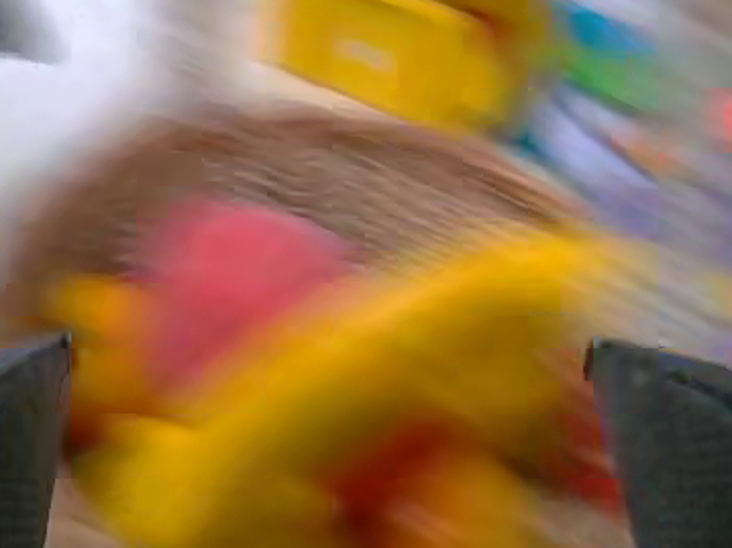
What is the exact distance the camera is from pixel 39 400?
3.32 inches

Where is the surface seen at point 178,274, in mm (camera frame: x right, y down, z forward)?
(-50, 0, 211)

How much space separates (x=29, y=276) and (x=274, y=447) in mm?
95

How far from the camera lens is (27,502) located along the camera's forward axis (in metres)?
0.078

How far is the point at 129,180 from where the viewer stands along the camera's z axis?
25.4cm

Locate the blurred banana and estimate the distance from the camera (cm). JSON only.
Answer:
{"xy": [433, 355], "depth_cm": 18.3}

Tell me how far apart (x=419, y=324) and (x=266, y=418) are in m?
0.039

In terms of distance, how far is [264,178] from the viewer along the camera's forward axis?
291 millimetres

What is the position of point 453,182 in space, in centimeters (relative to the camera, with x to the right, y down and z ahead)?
(3.0, -3.2, 29.6)

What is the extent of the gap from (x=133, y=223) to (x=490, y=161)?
0.405ft

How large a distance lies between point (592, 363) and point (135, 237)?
18.8 cm

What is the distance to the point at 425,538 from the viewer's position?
192 mm

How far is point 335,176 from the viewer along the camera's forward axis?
299mm

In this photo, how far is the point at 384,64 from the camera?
516mm

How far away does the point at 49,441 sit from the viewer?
0.088 meters
